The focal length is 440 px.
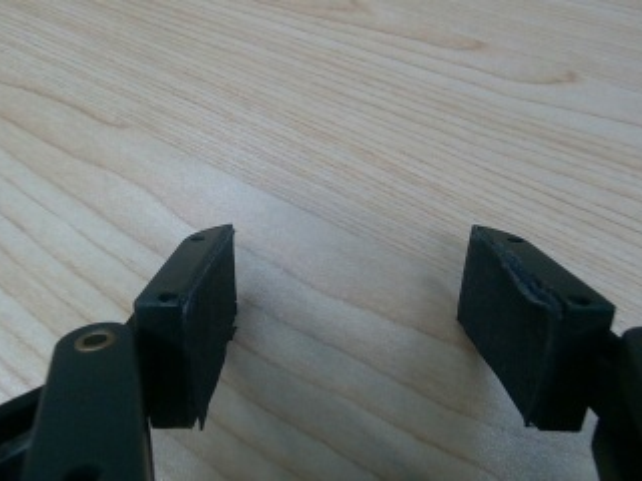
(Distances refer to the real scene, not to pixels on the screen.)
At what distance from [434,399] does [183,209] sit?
0.082 metres

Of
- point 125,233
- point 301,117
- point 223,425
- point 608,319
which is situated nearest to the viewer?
point 608,319

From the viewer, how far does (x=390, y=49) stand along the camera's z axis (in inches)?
6.24

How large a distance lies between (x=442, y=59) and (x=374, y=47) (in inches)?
0.97

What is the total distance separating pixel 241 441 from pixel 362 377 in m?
0.030

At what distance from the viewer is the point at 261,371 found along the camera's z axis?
101 millimetres

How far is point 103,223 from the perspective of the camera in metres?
0.120

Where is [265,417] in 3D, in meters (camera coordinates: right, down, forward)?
(-0.012, 0.039, 0.096)

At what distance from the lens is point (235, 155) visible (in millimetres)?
133

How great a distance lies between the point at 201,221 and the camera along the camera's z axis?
0.121 meters

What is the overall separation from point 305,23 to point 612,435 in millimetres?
158

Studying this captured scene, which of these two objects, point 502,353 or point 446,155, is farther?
point 446,155

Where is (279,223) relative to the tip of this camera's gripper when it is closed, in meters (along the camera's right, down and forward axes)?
(-0.016, -0.011, 0.008)

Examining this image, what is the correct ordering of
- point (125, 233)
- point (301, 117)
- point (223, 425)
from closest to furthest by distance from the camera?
point (223, 425) → point (125, 233) → point (301, 117)

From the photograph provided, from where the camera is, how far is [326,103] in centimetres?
14.4

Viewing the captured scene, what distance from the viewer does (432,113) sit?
0.143 meters

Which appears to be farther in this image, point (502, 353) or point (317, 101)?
point (317, 101)

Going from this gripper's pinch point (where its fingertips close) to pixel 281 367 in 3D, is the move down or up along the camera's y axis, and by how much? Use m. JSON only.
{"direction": "down", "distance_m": 0.023}

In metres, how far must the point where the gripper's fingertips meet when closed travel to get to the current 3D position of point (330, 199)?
0.022

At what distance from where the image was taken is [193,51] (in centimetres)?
15.7

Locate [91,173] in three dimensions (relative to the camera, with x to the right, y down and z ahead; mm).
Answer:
(-69, -20, 128)

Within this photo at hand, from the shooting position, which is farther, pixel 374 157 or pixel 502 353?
pixel 374 157

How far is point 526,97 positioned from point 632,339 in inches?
4.19

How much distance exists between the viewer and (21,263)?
113 millimetres

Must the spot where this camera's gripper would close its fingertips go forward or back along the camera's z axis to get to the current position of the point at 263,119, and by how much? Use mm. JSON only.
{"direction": "forward", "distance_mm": 28}

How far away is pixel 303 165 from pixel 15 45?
0.123 metres

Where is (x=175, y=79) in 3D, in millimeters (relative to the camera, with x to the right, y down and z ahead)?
(-50, -56, 149)
